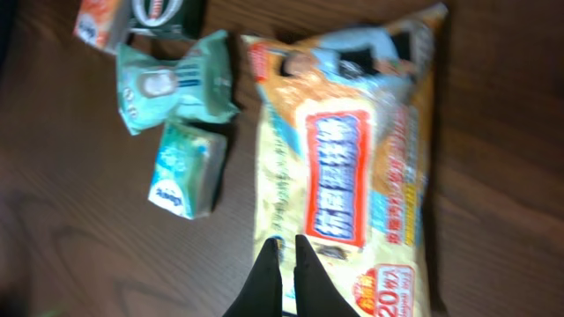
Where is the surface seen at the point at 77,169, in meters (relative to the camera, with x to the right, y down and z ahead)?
(-0.232, 0.014, 0.325)

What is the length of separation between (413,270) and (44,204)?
41.0cm

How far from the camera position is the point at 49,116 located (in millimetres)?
342

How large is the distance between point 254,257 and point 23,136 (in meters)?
0.345

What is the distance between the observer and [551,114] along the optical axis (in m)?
0.172

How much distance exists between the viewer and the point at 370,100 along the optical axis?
6.51 inches

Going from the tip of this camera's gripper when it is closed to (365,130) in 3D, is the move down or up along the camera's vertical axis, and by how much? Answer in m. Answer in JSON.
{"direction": "up", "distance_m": 0.051}

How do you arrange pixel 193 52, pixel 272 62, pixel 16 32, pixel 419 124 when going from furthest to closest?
pixel 16 32 > pixel 193 52 > pixel 272 62 > pixel 419 124

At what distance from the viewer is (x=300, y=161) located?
0.194m

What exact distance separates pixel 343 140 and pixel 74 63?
1.072 ft

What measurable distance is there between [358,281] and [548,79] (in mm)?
170

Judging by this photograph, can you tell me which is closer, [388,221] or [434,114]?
[388,221]

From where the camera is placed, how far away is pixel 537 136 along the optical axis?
175 mm

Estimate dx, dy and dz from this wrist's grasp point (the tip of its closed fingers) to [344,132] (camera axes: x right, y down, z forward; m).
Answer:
(0.040, -0.050, 0.081)

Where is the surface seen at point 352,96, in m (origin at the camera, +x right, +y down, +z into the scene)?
(0.043, -0.036, 0.169)

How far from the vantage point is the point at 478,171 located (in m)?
0.186

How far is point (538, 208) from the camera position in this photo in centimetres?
17.5

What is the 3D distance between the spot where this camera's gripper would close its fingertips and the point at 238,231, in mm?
163

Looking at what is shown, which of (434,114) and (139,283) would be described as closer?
(434,114)

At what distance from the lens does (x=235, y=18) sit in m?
0.249

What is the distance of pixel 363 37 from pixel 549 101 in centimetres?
12.1

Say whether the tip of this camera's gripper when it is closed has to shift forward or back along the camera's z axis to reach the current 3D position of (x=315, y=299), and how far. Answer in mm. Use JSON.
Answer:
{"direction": "back", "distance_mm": 37}

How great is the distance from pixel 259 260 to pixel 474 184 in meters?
0.173

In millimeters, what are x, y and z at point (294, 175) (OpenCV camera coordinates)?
(11, 13, 198)

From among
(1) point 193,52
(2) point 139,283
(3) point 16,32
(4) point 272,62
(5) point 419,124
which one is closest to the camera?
(5) point 419,124

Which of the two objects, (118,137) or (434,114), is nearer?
(434,114)

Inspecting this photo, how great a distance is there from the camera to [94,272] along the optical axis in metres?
0.317
